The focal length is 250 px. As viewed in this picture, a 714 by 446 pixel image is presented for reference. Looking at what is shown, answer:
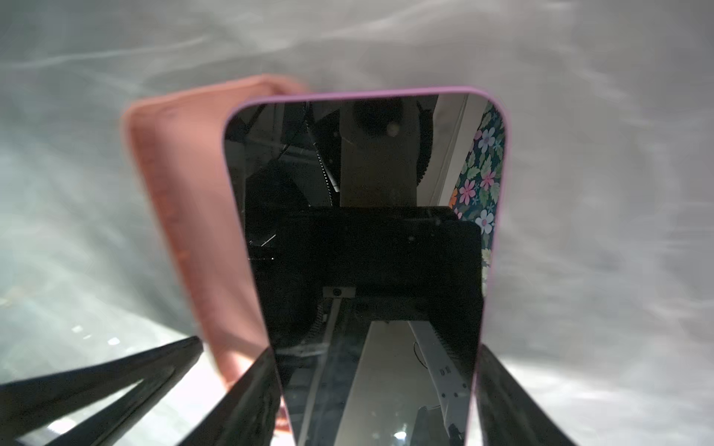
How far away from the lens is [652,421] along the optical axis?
9.4 cm

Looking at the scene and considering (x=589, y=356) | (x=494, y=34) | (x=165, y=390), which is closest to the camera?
(x=494, y=34)

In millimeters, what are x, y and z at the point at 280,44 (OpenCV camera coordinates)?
(-28, -49, 76)

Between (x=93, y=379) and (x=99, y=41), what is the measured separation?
0.379 feet

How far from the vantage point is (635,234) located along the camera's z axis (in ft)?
0.24

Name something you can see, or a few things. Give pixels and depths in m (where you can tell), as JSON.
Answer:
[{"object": "phone", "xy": [367, 231]}, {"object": "case", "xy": [185, 193], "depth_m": 0.101}]

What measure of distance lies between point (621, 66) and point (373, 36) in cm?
6.4

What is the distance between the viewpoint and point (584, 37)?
0.203ft

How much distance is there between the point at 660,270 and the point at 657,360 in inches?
1.35

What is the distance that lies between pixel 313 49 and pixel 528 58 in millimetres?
60

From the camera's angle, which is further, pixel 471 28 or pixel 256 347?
pixel 256 347

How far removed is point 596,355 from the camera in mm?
90

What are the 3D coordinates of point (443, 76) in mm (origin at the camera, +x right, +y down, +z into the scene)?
(20, -37, 71)

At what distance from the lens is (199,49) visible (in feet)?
0.27

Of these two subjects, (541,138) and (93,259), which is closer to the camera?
(541,138)

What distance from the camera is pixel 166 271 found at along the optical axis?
0.395 feet

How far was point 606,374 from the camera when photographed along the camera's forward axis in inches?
3.61

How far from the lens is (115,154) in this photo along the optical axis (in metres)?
0.10
